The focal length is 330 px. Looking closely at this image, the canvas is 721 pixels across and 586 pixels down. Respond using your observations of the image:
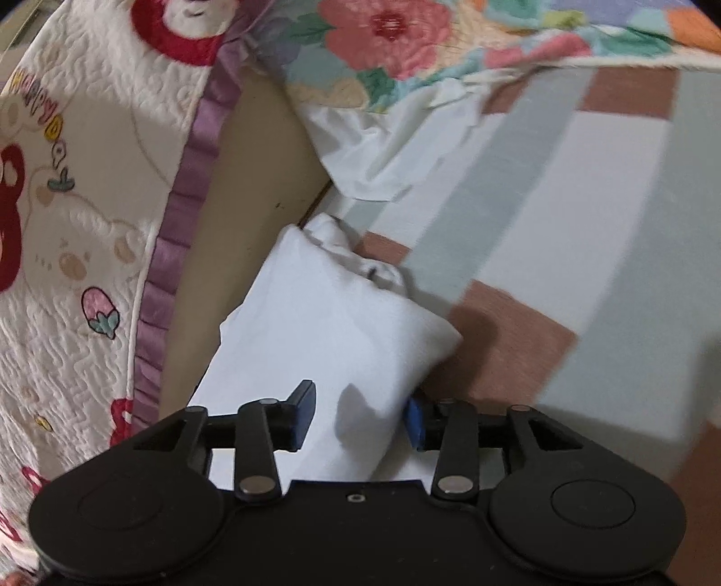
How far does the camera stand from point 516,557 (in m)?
0.038

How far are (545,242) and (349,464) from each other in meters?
0.145

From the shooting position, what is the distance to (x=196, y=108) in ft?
0.959

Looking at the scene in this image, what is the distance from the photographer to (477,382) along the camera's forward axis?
14.6cm

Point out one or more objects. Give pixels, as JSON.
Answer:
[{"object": "white garment", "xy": [325, 325]}]

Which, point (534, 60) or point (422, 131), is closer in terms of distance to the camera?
point (534, 60)

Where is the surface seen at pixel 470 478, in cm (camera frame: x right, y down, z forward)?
(2.3, 3.3, 5.9)

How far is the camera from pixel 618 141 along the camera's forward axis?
0.419 feet

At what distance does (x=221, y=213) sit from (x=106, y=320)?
22.8 cm

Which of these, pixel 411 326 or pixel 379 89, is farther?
pixel 379 89

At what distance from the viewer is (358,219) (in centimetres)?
30.8

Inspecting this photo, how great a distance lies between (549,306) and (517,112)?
0.168 meters

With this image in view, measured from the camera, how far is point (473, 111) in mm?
238

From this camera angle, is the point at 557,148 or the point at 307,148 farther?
the point at 307,148

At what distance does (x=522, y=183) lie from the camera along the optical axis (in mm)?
175

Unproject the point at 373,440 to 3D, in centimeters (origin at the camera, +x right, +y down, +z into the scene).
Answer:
(0.8, 5.6, 14.1)

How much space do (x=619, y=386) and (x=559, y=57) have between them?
0.239 m

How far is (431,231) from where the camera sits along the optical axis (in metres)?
0.220
